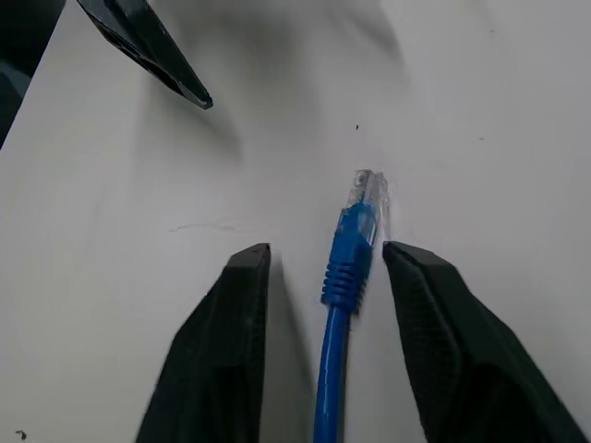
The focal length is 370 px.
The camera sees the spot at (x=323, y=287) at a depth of 4.0 inches.
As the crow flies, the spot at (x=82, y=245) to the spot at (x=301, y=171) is 3.1 inches.
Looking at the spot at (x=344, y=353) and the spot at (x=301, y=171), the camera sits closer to the spot at (x=344, y=353).
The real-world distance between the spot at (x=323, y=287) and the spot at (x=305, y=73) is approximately 3.6 inches.
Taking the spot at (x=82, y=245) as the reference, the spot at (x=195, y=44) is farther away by 1.5 inches.
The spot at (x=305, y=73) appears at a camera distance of 5.8 inches.
